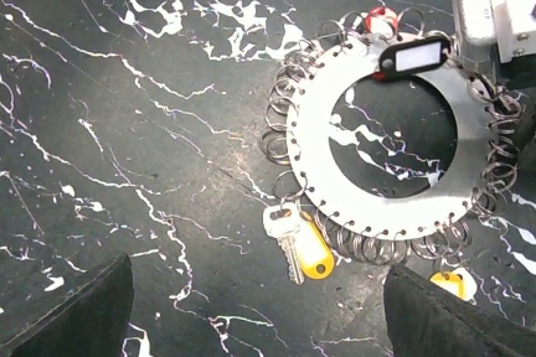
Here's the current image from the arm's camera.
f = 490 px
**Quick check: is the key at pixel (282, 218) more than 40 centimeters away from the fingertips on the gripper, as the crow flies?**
no

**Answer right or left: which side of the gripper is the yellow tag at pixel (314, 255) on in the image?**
right

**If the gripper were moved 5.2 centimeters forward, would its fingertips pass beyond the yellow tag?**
no

